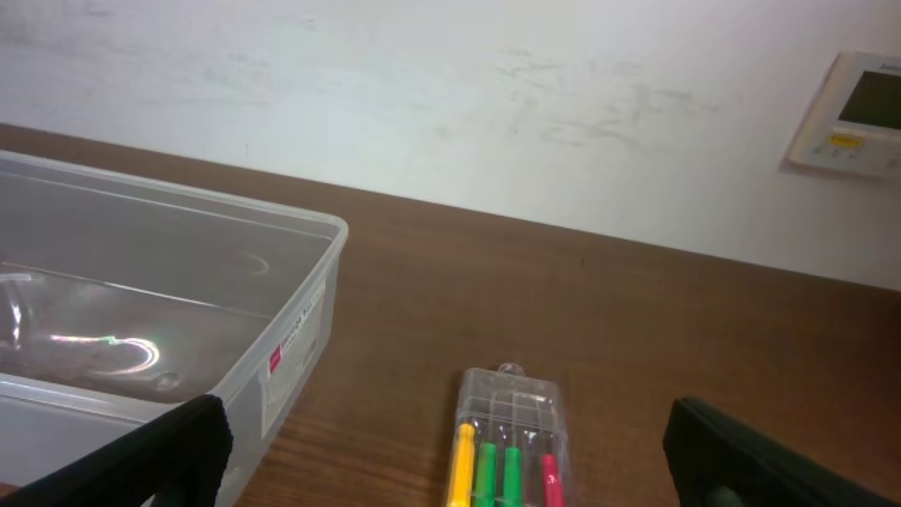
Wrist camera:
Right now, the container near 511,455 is 210 mm from the gripper tips.
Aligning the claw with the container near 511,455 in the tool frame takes 39 mm right and 159 mm down.
